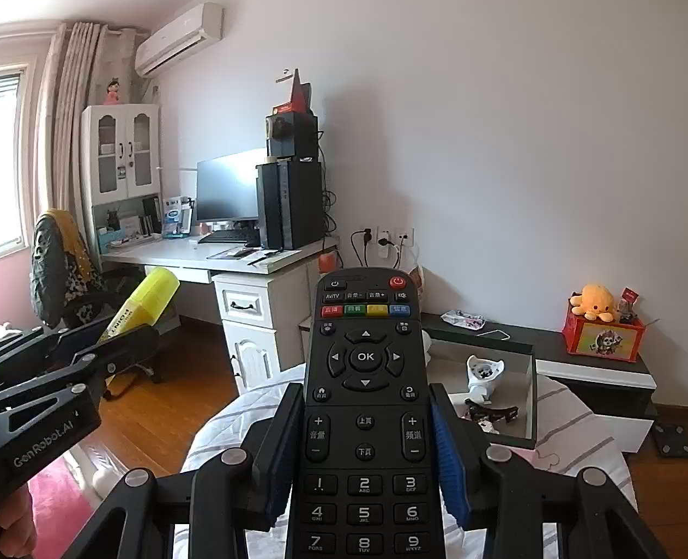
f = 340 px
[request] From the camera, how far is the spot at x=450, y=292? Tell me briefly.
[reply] The camera is 1.5 meters from the spot at x=450, y=292.
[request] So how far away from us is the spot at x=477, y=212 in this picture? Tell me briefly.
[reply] 1.3 meters.
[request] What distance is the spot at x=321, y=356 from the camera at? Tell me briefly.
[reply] Its depth is about 0.1 meters.
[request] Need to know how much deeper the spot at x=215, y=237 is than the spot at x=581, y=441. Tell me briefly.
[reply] by 1.4 meters
